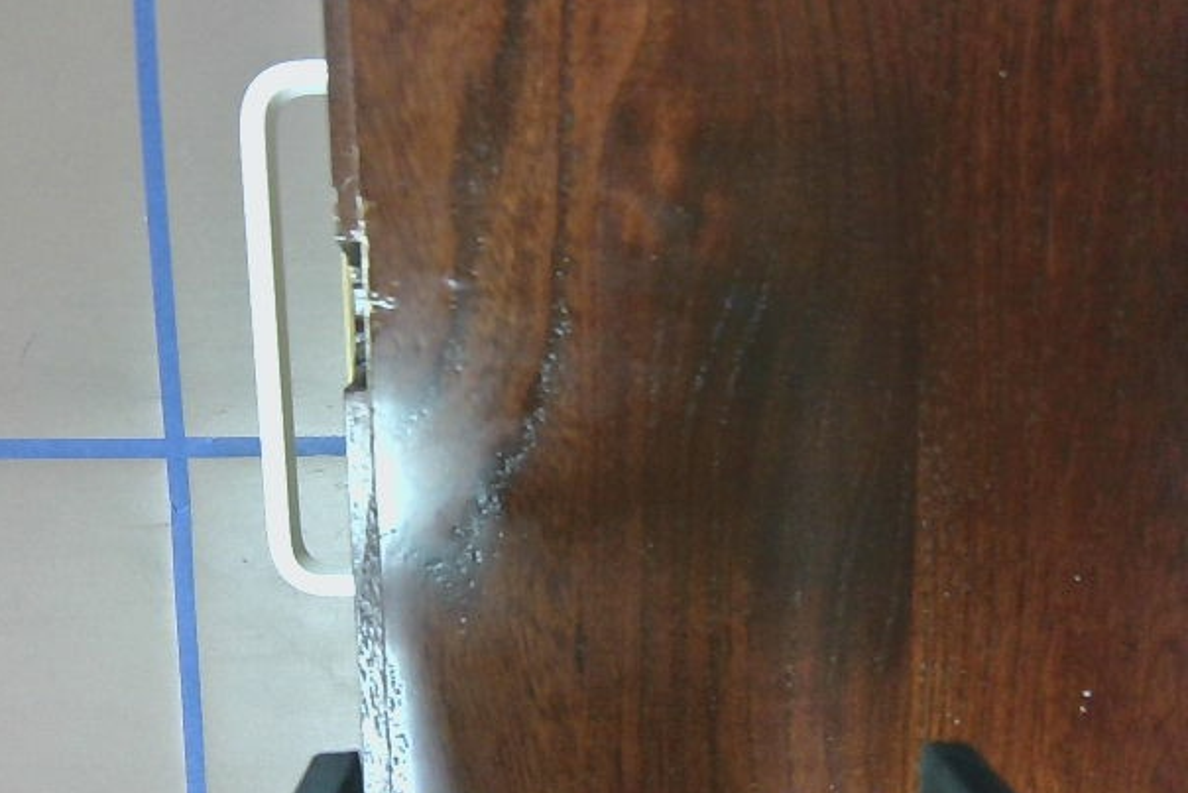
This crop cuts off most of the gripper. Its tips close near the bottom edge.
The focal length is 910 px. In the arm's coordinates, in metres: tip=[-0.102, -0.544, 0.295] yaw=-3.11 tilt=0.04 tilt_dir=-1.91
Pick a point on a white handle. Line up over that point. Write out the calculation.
White handle: at (303, 77)
Going straight down, the gripper lands at: (608, 628)
Gap right in the image ≈ -0.086 m
Gap up in the image ≈ 0.160 m
Image right, in the arm's axes = (cos(yaw), sin(yaw)) = (cos(-3.11), sin(-3.11)) = (-1.000, -0.032)
Image up, in the arm's axes = (-sin(yaw), cos(yaw)) = (0.032, -1.000)
Move = gap right × image right + gap up × image up = -0.086 × (-1.000, -0.032) + 0.160 × (0.032, -1.000) = (0.091, -0.157) m
New position = tip + move = (-0.102, -0.544) + (0.091, -0.157) = (-0.011, -0.701) m
Distance to move = √(0.091² + (-0.157)²) = 0.181 m
Lined up before the move (within 0.02 m)? 0.181 ≥ 0.02, so no
